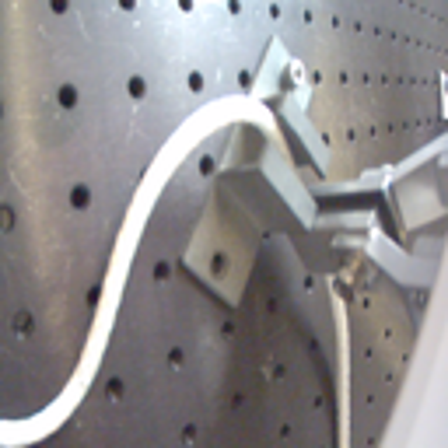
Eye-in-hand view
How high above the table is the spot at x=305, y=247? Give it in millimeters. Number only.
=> 24
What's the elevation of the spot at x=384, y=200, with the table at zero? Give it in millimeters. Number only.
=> 55
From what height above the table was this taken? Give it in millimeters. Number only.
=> 113
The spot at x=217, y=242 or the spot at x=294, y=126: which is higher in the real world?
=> spot at x=294, y=126
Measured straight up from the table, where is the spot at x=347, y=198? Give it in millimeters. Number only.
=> 41
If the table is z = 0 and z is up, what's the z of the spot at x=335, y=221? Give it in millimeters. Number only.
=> 41
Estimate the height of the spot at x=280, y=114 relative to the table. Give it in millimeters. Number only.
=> 26
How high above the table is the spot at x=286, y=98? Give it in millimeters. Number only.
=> 27
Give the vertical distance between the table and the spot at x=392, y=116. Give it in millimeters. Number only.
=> 0
